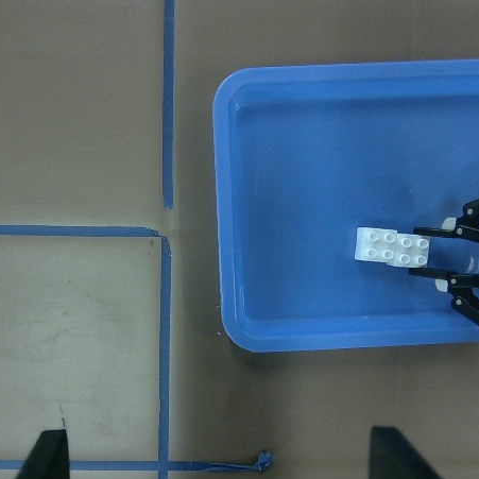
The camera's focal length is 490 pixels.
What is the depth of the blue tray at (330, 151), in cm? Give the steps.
Actual size ≈ 26.5 cm
Opposite edges: (365, 64), (376, 345)
Size in pixels = √((376 - 365)² + (345 - 64)²) = 281 px
Distance = focal length × actual size / size in pixels = 490 × 26.5 / 281 = 46.2 cm
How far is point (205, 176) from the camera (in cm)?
49.1
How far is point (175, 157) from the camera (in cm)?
49.0
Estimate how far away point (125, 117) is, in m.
0.488
